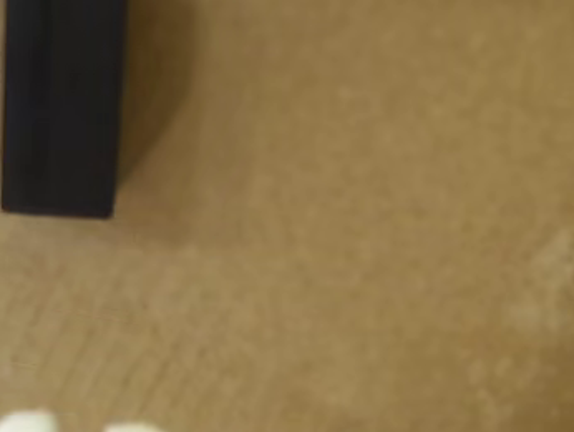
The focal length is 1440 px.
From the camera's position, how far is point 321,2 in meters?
0.173

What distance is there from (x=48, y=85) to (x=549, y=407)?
8.0 centimetres

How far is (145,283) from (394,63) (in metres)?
0.041

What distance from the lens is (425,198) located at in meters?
0.179

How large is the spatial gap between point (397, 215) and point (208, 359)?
30mm

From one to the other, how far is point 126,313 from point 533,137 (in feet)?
0.182

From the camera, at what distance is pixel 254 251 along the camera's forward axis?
0.177 meters

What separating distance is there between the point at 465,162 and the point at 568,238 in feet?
0.056

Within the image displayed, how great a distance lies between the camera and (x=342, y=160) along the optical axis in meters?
0.177

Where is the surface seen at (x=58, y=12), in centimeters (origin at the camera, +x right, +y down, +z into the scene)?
(-2.5, -2.2, 15.3)

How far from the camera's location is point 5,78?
0.504ft

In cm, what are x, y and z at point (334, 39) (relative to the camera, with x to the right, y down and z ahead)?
(0.6, -2.2, 17.4)

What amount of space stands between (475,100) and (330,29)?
2.0 cm

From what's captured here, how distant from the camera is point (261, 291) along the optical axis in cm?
17.9

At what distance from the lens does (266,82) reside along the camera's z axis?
0.174m

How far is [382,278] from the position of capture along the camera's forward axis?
18.0cm

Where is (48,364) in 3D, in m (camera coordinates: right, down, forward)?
(-0.030, 0.019, 0.178)

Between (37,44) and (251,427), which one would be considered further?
(251,427)

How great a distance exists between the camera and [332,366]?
18.2 centimetres
